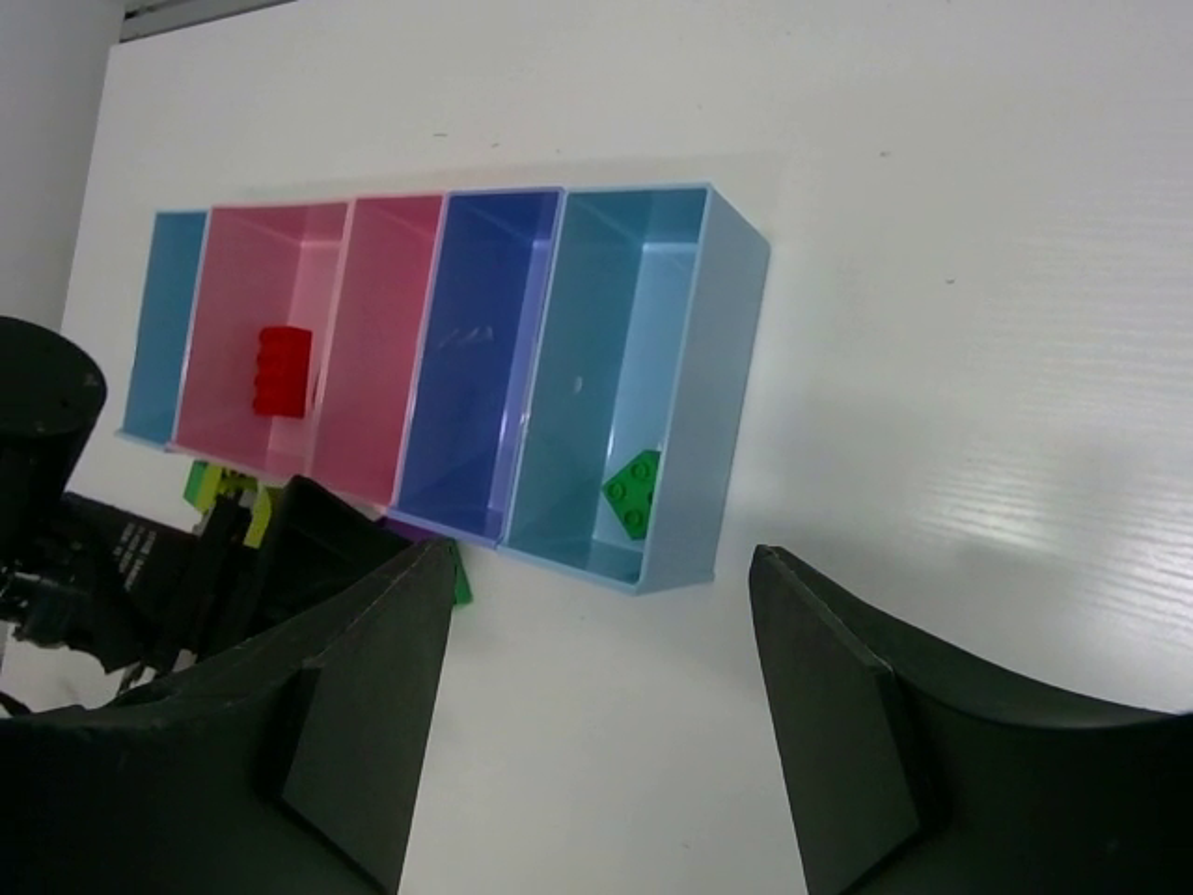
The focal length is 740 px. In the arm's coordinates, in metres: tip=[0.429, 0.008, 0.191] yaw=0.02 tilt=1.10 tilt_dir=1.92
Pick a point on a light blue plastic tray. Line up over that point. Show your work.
Light blue plastic tray: at (660, 269)
Spot straight below the gripper: (849, 564)
Offset right in the image ≈ -0.084 m
Offset up in the image ≈ 0.151 m
Image right, in the arm's axes = (cos(yaw), sin(yaw)) = (cos(0.02), sin(0.02)) = (1.000, 0.020)
Image up, in the arm's axes = (-sin(yaw), cos(yaw)) = (-0.020, 1.000)
Move = offset right · image right + offset up · image up = -0.084 · (1.000, 0.020) + 0.151 · (-0.020, 1.000) = (-0.087, 0.149) m
New position = tip + move = (0.429, 0.008) + (-0.087, 0.149) = (0.342, 0.157) m
Length of the move = √((-0.087)² + 0.149²) = 0.173 m
Lined up to begin with (within 0.02 m)? 0.173 ≥ 0.02, so no
